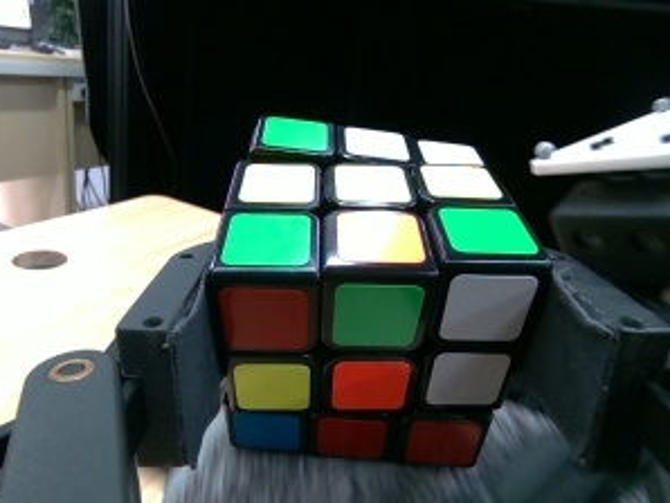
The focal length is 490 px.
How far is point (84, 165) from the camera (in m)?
1.858
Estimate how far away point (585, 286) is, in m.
0.081
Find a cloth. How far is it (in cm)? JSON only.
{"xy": [369, 495], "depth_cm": 12.1}
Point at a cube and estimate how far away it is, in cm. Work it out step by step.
Location: (369, 297)
Opposite edges: (205, 275), (535, 317)
Apparent size = √((535 - 205)² + (317 - 275)²) = 333 px
Physical size ≈ 5.9 cm
Depth = focal length × physical size / apparent size = 490 × 5.9 / 333 = 8.7 cm
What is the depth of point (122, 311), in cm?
41.3
